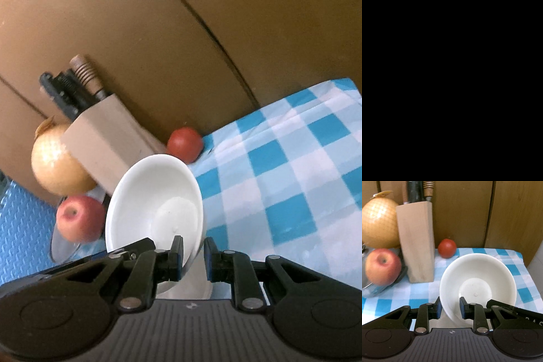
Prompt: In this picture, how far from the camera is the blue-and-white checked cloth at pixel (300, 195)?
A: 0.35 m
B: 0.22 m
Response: B

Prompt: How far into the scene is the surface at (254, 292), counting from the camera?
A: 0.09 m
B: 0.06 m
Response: B

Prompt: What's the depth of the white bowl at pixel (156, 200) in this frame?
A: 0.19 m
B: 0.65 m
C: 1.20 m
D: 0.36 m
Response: A

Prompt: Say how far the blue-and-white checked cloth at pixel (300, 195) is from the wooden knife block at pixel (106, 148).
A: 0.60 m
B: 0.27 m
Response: B

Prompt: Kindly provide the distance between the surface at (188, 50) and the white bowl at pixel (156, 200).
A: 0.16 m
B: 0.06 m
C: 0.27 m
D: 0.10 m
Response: C

